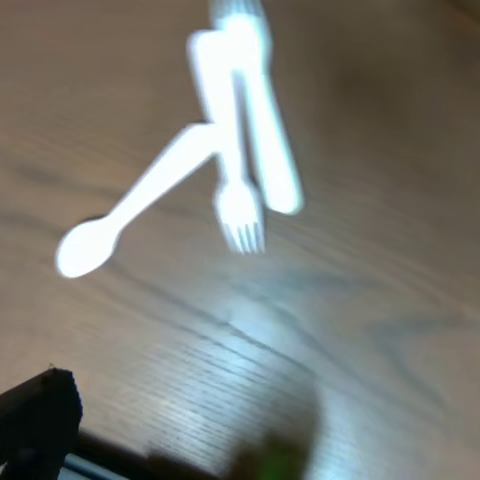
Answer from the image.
Question: The pale utensil at (88, 244) — depth? (Unit: mm) A rough figure will do. Just the number.
Answer: 334

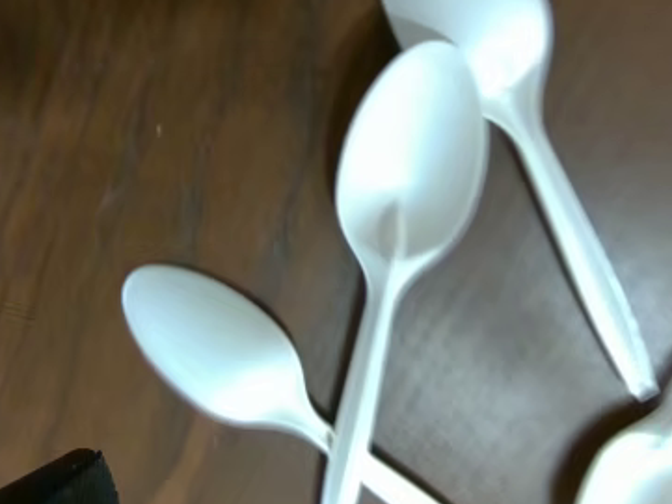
Question: The white spoon at (416, 145) — depth? (Unit: mm) A rough figure will do. Just the number.
Answer: 159

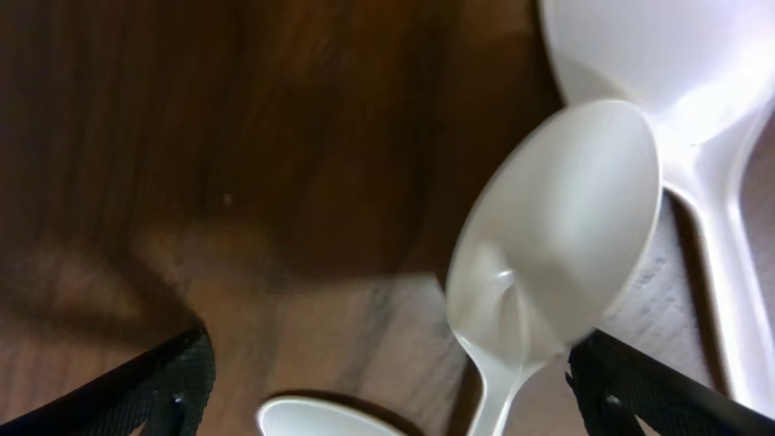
Question: The pale utensil at (671, 55) — depth? (Unit: mm) A rough figure will do. Just the number.
Answer: 68

